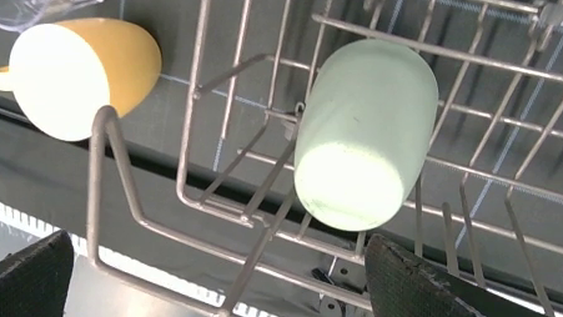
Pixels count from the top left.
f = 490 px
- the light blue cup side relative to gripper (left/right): Right
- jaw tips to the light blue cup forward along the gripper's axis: 8.6 centimetres
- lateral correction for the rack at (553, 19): Right
